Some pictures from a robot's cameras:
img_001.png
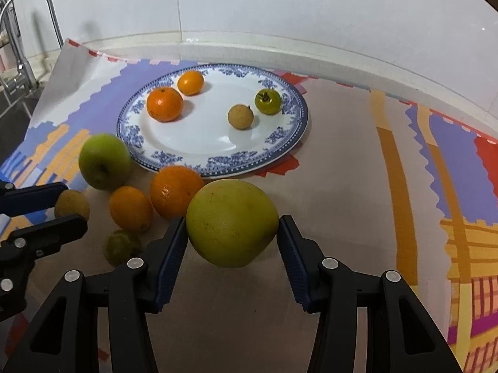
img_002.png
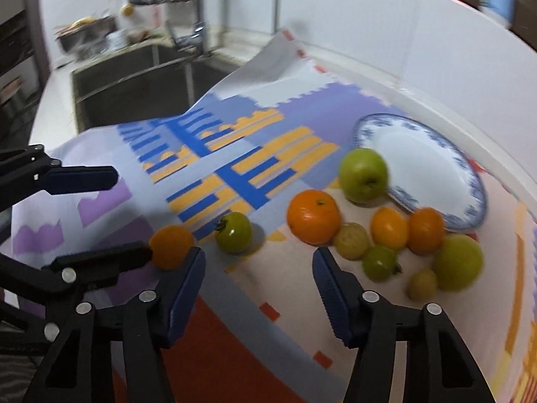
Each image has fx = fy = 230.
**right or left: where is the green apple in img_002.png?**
right

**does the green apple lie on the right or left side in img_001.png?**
left

